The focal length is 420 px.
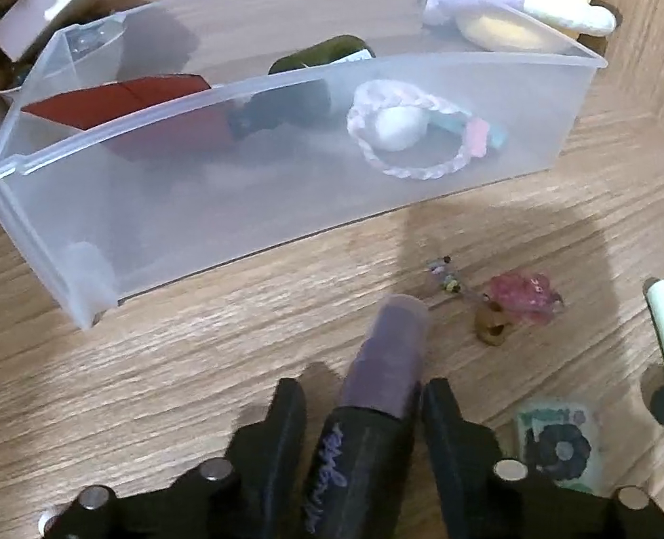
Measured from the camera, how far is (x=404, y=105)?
13.8 centimetres

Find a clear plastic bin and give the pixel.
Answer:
(298,188)

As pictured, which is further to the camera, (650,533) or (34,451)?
(34,451)

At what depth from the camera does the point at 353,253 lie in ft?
0.555

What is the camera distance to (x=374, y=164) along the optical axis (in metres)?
0.157

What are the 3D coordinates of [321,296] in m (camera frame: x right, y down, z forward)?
(-0.004, 0.010, 0.156)

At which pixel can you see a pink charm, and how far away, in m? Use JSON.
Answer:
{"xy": [521, 296], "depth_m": 0.152}

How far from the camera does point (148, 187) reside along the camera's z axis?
0.119 meters

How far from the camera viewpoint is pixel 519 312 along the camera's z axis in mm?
150

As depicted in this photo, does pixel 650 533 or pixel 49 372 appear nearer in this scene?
pixel 650 533

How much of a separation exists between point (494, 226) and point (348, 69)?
4.06 inches

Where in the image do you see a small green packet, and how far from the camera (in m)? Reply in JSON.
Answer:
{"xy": [559, 445], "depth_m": 0.104}

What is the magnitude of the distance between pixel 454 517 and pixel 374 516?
2.2cm

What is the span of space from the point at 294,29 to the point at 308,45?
0.017 m

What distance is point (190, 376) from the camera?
5.29 inches

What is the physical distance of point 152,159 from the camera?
0.368 feet

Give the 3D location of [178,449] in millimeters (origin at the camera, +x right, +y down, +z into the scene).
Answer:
(-50, 56, 118)

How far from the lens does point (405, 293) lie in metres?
0.156

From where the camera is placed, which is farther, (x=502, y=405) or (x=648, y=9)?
(x=648, y=9)

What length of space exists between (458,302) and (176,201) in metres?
0.108
